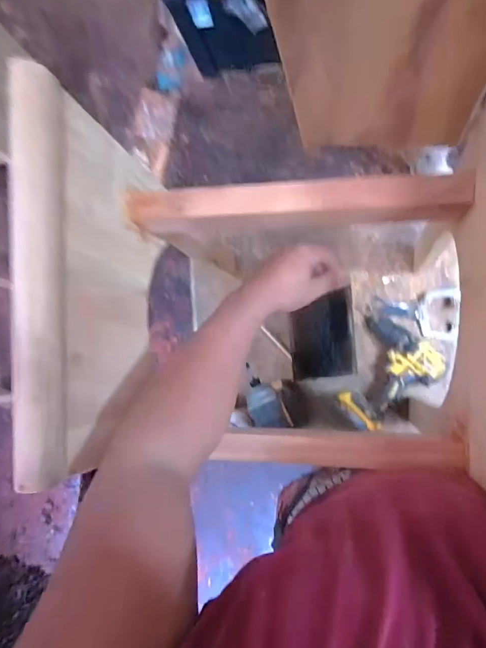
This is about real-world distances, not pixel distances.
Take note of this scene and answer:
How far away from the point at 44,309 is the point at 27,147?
140 mm

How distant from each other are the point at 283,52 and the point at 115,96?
139.1 cm

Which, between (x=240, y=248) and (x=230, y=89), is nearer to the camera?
(x=240, y=248)

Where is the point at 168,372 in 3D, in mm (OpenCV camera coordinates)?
(-73, 56, 406)

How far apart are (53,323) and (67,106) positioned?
21.2cm

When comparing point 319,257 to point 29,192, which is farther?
point 319,257

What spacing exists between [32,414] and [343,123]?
45.6 centimetres

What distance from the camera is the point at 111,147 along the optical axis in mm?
492

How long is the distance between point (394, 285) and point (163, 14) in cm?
143.5

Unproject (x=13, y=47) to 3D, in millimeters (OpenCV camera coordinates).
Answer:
(-619, -744, 1309)

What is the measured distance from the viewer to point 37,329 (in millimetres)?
374

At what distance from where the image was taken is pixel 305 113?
473 millimetres

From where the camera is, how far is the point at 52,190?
0.406 meters

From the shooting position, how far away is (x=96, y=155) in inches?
18.33

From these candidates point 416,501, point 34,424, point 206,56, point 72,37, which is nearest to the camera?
point 416,501

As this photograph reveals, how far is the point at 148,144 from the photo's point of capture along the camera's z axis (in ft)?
5.297

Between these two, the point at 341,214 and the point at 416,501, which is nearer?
the point at 416,501

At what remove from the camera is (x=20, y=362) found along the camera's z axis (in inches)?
14.40

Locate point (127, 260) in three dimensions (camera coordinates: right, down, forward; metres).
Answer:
(-0.134, -0.068, 0.510)

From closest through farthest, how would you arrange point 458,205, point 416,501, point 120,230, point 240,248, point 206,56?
point 416,501, point 458,205, point 120,230, point 240,248, point 206,56

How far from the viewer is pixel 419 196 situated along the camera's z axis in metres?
0.444

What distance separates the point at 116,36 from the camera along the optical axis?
1749 mm

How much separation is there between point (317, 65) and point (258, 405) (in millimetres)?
475
